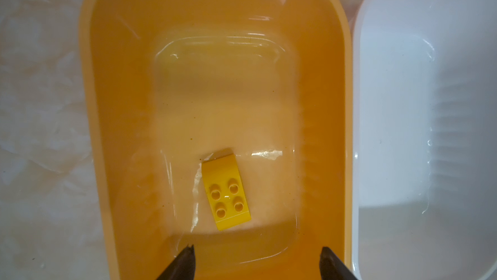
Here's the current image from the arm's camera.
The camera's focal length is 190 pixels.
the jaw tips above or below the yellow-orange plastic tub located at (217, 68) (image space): below
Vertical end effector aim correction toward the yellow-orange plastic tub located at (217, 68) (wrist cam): up
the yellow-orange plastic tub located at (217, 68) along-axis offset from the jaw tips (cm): 12.5
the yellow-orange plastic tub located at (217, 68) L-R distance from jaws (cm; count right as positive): -3.5
